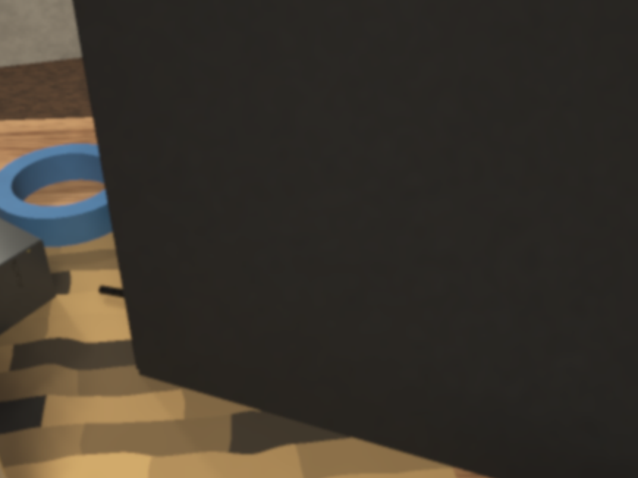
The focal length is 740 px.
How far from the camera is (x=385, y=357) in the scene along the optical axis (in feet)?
1.111

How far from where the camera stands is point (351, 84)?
0.271 m

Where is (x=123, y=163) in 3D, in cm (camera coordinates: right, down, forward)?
(-8.7, -3.4, 32.3)

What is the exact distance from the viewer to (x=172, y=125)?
30.4cm

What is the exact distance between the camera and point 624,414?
315mm

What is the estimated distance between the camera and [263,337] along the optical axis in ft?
1.170

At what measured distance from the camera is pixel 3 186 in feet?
1.707

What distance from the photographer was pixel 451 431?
35.2cm

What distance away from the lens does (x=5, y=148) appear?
2.027 feet

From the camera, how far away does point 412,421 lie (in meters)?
0.356
